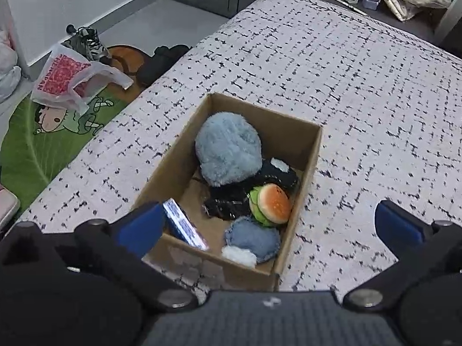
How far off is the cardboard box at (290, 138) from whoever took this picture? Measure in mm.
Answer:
412 millimeters
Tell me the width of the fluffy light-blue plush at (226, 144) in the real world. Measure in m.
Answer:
0.079 meters
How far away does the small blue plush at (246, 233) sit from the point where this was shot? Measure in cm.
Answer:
35.0 centimeters
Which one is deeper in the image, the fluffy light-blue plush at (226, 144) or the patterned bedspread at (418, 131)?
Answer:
the patterned bedspread
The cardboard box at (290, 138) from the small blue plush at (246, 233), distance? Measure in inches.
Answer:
5.2 inches
